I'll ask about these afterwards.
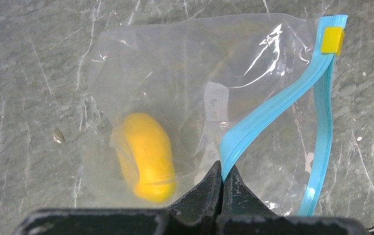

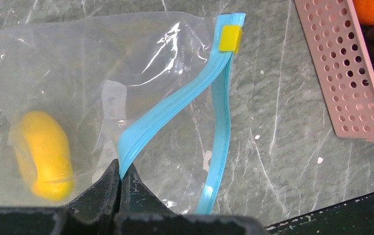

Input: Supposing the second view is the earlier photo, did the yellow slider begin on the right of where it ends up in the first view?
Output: no
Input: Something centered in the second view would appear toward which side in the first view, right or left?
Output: right
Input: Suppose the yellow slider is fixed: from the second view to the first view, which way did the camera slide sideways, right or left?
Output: left
